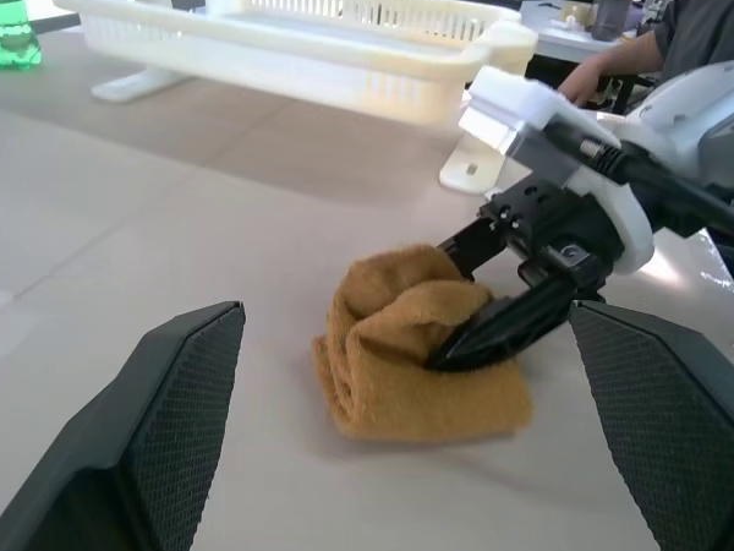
Operator: What's the range from the camera to pixel (x=365, y=69) in m? Just the number.
Robot: 0.309
Operator: Looking at this photo, what's the depth of pixel (x=589, y=33) in m? Just the number.
Robot: 1.240
Operator: Between pixel (x=365, y=69) and pixel (x=481, y=316), what's the distance in m? Just the number.
Robot: 0.187
Operator: Need depth of pixel (x=37, y=361) from the camera. Report lengths in m. Just the number.
Robot: 0.210
Operator: What is the distance between the camera and pixel (x=99, y=136) in m? Just the number.
Robot: 0.398
